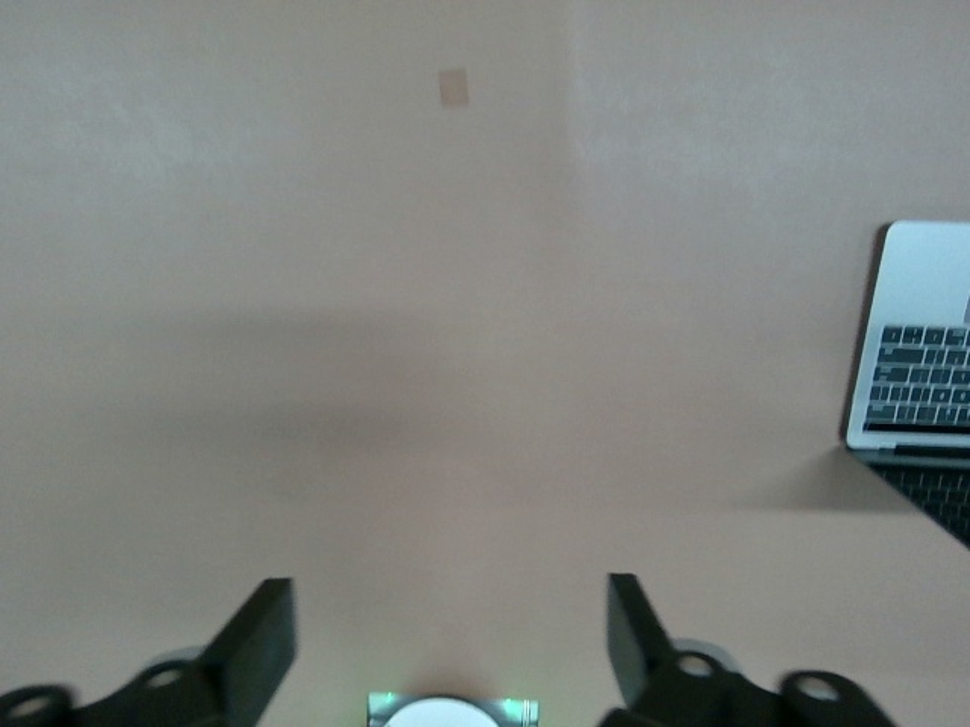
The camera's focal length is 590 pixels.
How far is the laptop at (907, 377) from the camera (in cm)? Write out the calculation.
Real size ~ 23.5 cm
Endpoints: (907, 221), (907, 496)
Size in pixels = 496 - 221 = 275 px
Distance = focal length * real size / size in pixels = 590 * 23.5 / 275 = 50.4 cm
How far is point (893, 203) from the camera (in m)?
0.50
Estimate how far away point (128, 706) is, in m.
0.10
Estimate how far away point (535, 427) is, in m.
0.57
